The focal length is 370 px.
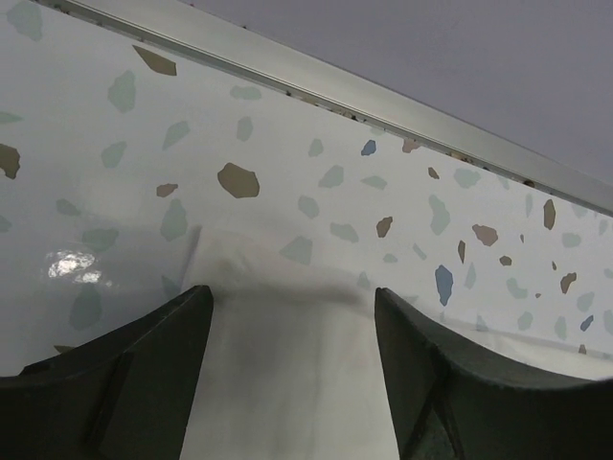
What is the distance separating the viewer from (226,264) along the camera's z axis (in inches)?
6.23

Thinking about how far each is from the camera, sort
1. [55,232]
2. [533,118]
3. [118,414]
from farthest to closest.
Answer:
[533,118], [55,232], [118,414]

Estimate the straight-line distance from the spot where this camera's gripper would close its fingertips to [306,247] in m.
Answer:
0.031

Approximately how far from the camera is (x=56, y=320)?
0.132 metres

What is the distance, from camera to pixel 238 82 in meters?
0.167

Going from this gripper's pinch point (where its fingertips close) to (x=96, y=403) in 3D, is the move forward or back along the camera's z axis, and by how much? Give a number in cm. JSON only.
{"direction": "back", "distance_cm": 8.2}

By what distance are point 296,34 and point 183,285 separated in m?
0.128

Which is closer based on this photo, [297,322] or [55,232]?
[55,232]

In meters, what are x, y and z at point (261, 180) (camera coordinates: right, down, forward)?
(-0.023, -0.024, 0.168)

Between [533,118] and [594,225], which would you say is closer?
[533,118]

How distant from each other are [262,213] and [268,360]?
65 mm

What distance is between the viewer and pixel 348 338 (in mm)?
178

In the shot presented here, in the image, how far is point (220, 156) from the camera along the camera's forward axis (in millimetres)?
161

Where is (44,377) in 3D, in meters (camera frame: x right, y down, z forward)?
(-0.046, 0.024, 0.063)

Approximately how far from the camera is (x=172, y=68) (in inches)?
6.14

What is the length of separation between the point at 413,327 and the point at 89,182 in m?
0.127

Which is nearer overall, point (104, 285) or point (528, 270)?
point (104, 285)

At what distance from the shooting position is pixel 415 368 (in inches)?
3.62

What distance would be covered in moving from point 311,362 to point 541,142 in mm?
200

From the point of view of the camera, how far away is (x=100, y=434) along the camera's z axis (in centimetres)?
6.8

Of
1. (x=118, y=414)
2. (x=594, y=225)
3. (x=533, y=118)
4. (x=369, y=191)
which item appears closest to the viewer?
(x=118, y=414)

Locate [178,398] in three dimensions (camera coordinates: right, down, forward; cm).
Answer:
(-3.9, 4.8, 10.9)

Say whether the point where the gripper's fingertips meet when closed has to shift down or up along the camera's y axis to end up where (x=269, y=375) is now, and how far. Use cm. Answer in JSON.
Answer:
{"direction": "down", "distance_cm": 3.7}

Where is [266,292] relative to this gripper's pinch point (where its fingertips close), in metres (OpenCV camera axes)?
(-0.012, 0.002, 0.016)

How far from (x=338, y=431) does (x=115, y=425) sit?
4.88 inches

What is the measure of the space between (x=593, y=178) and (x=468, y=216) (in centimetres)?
13.3

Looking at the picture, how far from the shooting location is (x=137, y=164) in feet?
0.484
